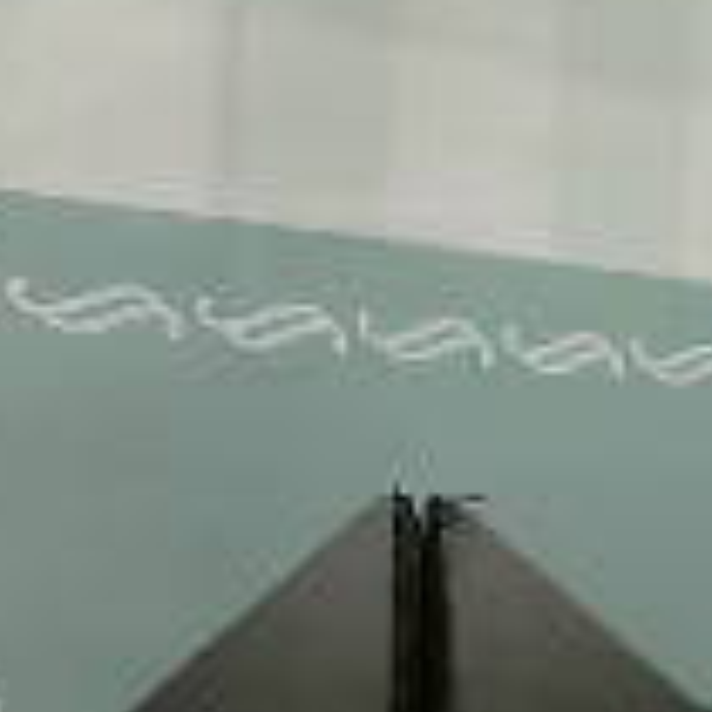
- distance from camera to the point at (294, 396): 312 millimeters
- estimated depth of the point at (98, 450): 291 millimeters
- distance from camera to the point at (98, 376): 292 millimeters
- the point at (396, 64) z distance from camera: 323 millimeters
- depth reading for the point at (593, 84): 349 millimeters
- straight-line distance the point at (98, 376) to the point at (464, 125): 94 millimeters
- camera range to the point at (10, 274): 284 millimeters
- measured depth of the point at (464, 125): 332 millimeters
